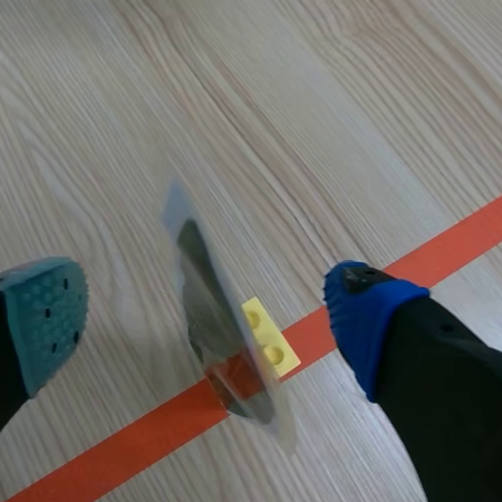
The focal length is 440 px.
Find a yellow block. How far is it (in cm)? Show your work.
Location: (280, 354)
Edges: (247, 302), (290, 371)
Size in the image = √((290 - 247)² + (371 - 302)²) = 81 px
Real size ≈ 3.9 cm
Depth = focal length · real size / size in the image = 440 · 3.9 / 81 = 21.2 cm
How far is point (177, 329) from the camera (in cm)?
21.0
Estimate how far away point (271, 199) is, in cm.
23.1
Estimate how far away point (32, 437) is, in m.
0.20
